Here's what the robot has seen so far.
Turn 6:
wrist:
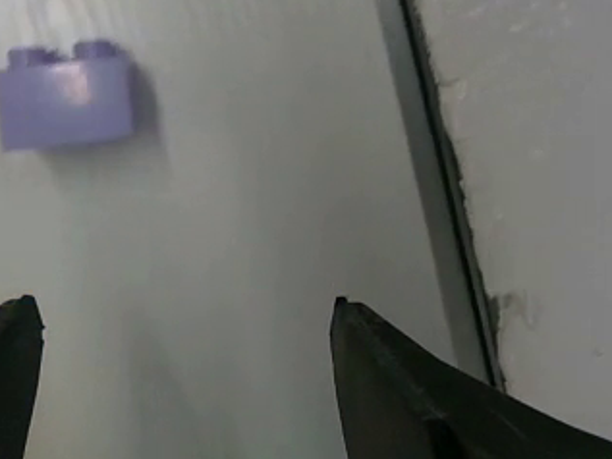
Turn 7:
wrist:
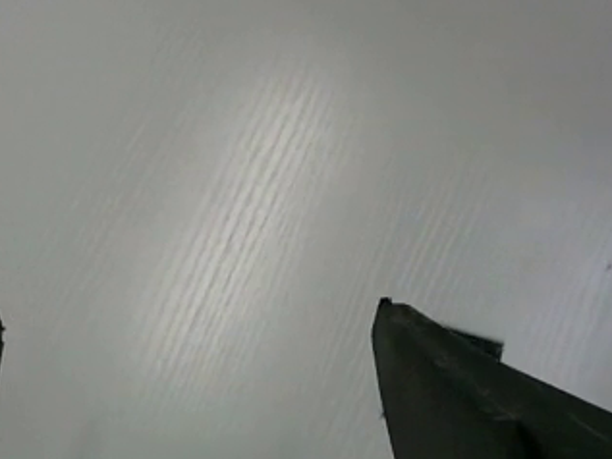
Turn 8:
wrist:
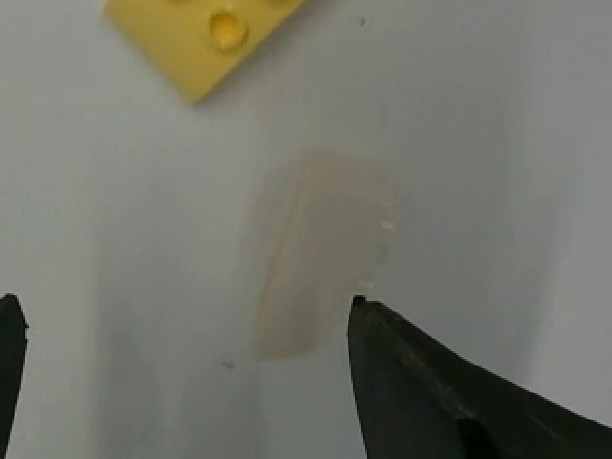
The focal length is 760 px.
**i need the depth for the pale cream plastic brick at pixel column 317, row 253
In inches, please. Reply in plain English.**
Roughly 8.2 inches.

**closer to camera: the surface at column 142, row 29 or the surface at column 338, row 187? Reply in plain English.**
The surface at column 142, row 29 sits closer.

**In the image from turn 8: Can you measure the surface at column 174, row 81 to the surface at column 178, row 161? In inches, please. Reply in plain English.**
I get 1.0 inches.

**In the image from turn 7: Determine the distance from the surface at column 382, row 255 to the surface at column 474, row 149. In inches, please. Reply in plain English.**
Just about 2.9 inches.

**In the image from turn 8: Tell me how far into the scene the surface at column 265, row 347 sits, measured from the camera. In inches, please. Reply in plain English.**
8.7 inches.

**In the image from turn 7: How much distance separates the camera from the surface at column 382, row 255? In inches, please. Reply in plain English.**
The depth is 14.4 inches.

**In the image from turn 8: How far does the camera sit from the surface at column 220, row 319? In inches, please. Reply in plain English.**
Somewhere near 8.5 inches.

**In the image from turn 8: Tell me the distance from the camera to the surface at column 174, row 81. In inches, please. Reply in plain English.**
7.2 inches from the camera.

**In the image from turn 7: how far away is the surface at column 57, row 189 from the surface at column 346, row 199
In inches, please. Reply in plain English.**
Roughly 5.5 inches.

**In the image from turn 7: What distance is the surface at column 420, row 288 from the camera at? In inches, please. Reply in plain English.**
It's about 14.4 inches away.

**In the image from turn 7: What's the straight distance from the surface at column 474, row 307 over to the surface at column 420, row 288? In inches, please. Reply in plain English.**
Best guess: 1.1 inches.

